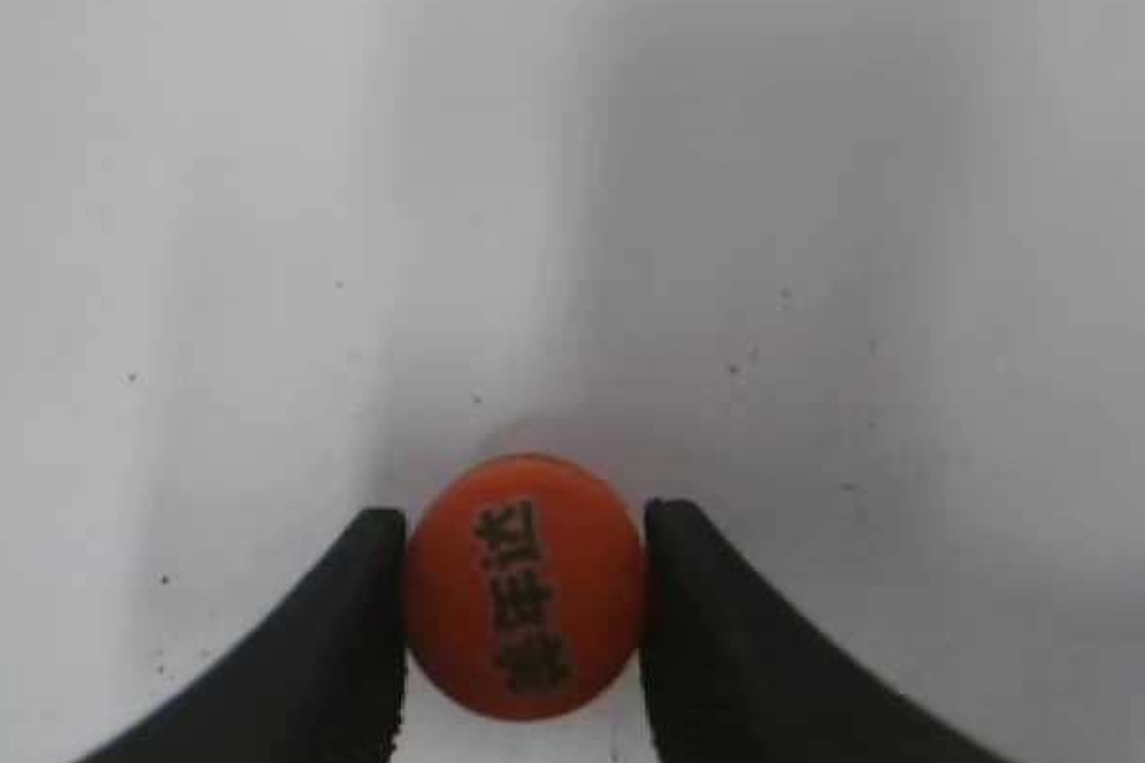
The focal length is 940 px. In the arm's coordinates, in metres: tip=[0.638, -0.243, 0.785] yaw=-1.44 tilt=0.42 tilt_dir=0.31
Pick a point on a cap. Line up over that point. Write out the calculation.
Cap: at (526, 612)
Spot straight below the gripper: (526, 580)
Error right in the picture: about 0.001 m
Error up in the picture: about 0.001 m
Picture right, in the arm's axes = (cos(yaw), sin(yaw)) = (cos(-1.44), sin(-1.44)) = (0.130, -0.991)
Picture up, in the arm's axes = (-sin(yaw), cos(yaw)) = (0.991, 0.130)
Move = error right * picture right + error up * picture up = 0.001 * (0.130, -0.991) + 0.001 * (0.991, 0.130) = (0.001, -0.001) m
Target = tip + move = (0.638, -0.243) + (0.001, -0.001) = (0.639, -0.244) m
Distance to move = sqrt(0.001^2 + (-0.001)^2) = 0.001 m
Already lined up (within 0.02 m)? 0.001 < 0.02, so yes
